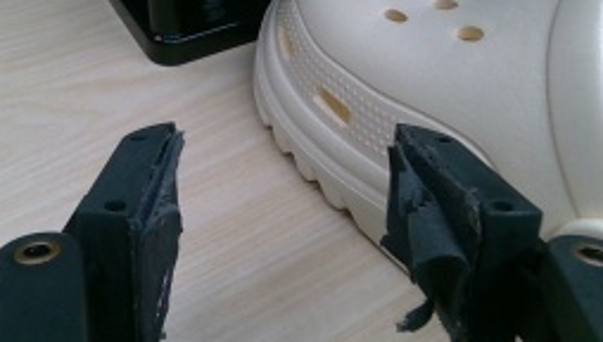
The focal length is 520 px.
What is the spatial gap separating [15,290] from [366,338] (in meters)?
0.127

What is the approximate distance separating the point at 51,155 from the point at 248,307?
0.098m

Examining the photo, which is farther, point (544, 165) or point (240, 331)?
point (240, 331)

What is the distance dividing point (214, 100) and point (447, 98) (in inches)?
4.32

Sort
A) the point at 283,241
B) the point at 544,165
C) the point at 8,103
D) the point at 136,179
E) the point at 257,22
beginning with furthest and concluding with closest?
1. the point at 257,22
2. the point at 8,103
3. the point at 283,241
4. the point at 544,165
5. the point at 136,179

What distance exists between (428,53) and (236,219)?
87 mm

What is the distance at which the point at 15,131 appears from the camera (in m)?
0.198

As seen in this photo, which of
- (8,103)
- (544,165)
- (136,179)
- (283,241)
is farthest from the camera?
(8,103)

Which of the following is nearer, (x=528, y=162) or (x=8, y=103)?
(x=528, y=162)

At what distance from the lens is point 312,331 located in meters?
0.166

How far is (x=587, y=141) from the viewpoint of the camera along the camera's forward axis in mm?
129

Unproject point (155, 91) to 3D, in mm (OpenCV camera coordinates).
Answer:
(-66, -36, 224)

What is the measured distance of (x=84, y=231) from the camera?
71 mm

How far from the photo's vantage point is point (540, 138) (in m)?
0.136

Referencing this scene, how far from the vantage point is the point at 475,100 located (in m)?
0.145

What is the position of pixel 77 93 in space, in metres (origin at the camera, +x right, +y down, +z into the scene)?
(-0.099, -0.034, 0.215)

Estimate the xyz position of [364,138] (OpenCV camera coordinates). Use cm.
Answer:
(2.0, -1.1, 17.3)

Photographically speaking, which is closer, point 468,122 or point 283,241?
point 468,122

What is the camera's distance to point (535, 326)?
0.077 m

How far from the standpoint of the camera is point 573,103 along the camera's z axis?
0.130 metres

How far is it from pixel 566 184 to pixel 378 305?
7.1cm

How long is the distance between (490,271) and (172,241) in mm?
51

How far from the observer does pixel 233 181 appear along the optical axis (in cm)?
19.8
